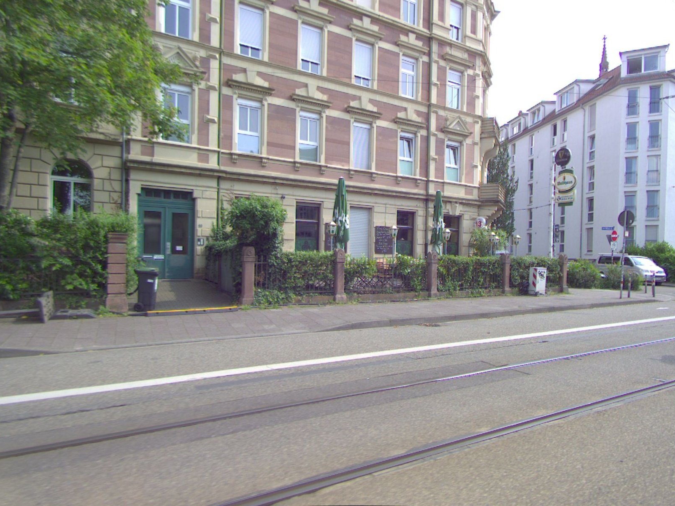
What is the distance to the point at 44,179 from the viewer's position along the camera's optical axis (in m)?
13.7

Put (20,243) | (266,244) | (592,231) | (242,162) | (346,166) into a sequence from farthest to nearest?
(592,231) → (346,166) → (242,162) → (266,244) → (20,243)

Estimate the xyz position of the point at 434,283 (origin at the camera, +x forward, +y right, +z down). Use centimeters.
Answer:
(1366, 324, 96)

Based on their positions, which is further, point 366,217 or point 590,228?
point 590,228

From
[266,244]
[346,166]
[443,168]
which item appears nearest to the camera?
[266,244]

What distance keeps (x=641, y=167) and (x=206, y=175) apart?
3405cm

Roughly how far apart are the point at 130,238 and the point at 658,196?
37339 mm

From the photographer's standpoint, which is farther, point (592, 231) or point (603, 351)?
point (592, 231)

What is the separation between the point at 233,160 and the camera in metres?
16.4

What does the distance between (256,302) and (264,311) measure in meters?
0.99

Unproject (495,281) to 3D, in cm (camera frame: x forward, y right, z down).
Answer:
(1531, 594, 103)

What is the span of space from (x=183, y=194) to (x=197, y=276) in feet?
11.9

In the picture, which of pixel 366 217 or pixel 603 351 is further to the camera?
pixel 366 217

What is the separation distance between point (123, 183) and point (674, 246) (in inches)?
1324

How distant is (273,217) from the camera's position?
35.7ft

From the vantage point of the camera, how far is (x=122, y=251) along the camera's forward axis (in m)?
9.59

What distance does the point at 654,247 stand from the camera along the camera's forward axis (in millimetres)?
29428

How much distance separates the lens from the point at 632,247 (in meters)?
32.0

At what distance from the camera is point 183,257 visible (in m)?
15.7

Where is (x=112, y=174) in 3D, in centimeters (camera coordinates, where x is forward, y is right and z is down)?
(1451, -760, -256)

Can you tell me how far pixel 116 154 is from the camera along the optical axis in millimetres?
14597

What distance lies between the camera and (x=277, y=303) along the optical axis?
1062 centimetres

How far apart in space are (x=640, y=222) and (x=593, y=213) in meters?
3.86
